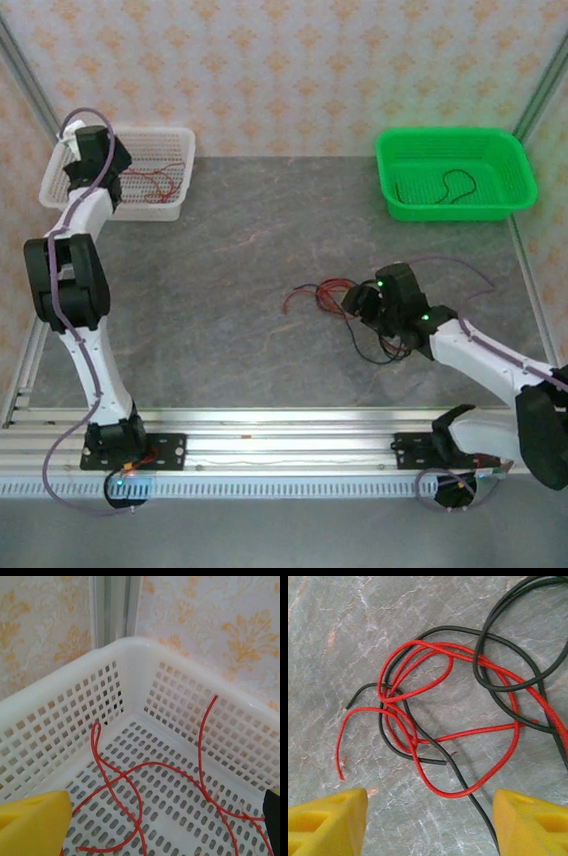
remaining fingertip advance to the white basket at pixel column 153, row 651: 0.205 m
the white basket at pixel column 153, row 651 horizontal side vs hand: left
